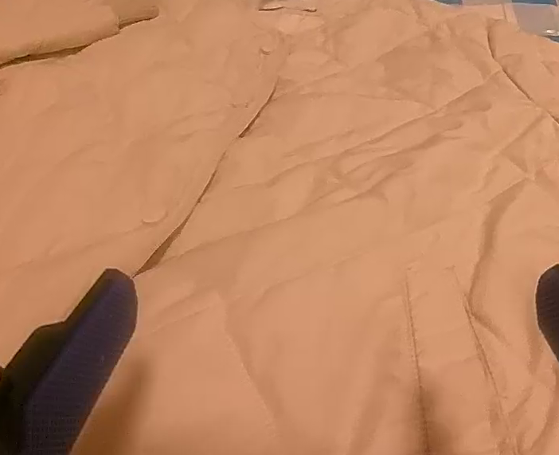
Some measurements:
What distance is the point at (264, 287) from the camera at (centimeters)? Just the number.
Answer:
19.8
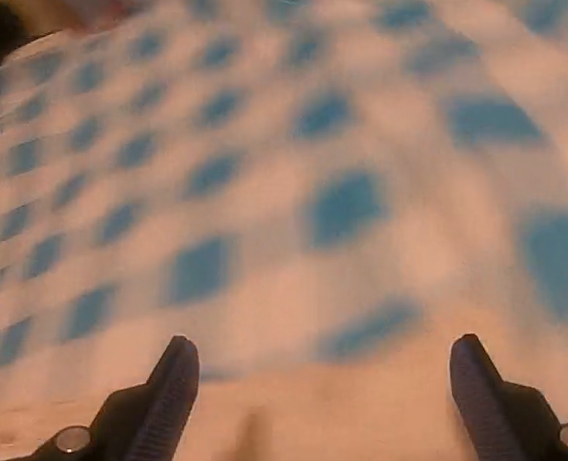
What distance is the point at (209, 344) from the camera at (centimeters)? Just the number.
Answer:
27.8
